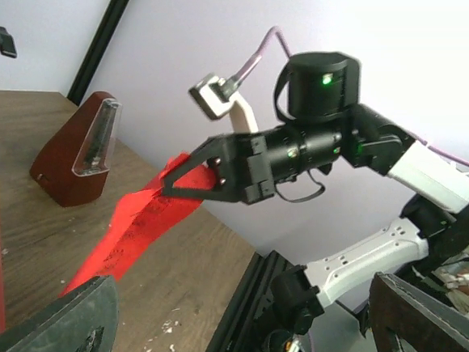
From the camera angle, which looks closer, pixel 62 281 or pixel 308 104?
pixel 308 104

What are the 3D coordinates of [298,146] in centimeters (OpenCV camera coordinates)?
(6.8, -3.2, 33.5)

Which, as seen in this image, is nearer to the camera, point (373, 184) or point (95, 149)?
point (95, 149)

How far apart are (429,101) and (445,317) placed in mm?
759

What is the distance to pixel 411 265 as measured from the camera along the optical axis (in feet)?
2.392

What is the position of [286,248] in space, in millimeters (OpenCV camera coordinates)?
(143, 199, 862)

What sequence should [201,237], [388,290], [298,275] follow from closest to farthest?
[388,290] < [298,275] < [201,237]

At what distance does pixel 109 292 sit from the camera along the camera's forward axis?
0.090 m

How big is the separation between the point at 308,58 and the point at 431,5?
1.736 ft

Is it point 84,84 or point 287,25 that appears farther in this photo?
point 84,84

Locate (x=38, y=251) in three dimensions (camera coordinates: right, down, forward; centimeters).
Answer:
(-28.5, 11.0, 46.1)

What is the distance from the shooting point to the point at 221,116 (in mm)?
320

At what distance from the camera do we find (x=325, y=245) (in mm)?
833

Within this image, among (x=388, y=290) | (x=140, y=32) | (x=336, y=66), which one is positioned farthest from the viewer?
(x=140, y=32)

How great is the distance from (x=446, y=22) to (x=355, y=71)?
1.674 ft

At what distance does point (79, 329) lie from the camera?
73 mm

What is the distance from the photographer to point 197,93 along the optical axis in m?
0.312

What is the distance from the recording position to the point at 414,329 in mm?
69

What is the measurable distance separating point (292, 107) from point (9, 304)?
16.01 inches

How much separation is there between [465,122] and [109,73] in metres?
0.914

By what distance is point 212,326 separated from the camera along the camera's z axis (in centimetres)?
53.6

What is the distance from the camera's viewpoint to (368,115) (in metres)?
0.348

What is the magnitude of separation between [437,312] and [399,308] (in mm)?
11
